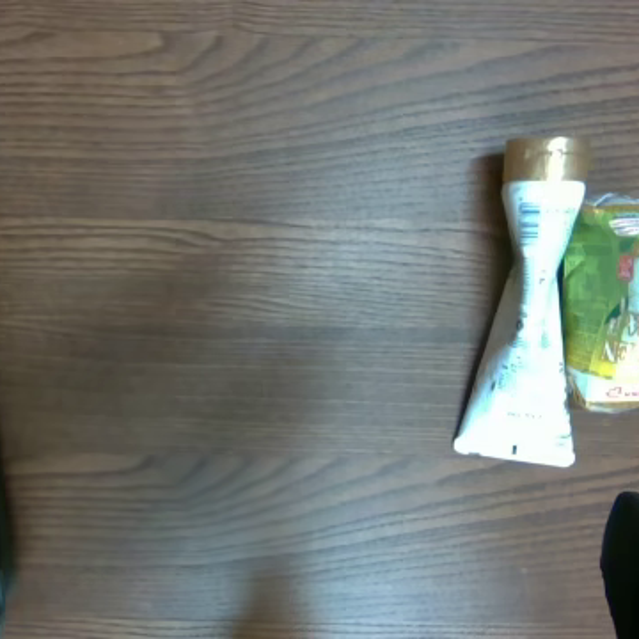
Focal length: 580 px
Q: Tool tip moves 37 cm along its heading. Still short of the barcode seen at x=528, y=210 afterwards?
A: no
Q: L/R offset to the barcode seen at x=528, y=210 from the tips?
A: 13.9 cm right
